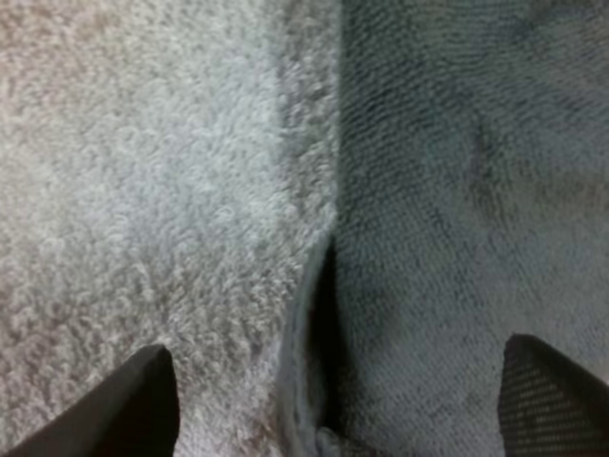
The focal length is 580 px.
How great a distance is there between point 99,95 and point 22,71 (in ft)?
0.054

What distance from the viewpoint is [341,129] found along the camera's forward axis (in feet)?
0.504

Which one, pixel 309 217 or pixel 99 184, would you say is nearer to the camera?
pixel 99 184

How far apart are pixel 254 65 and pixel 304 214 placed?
0.141ft

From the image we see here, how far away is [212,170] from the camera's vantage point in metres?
0.152

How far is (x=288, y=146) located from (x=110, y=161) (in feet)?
0.155

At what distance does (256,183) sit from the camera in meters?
0.158

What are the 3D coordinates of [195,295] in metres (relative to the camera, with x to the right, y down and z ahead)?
(-0.032, 0.015, 0.154)

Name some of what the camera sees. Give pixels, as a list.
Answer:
- towel [456,190]

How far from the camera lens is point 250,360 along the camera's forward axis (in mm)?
164

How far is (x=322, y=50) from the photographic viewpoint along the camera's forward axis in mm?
163

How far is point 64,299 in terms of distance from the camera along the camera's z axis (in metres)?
0.140

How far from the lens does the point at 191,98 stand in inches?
5.81

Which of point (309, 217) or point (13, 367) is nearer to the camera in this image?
point (13, 367)

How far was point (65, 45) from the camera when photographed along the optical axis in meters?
0.133

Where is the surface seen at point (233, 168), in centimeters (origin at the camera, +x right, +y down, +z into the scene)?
(-2.2, -1.9, 15.5)

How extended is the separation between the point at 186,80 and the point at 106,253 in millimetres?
48
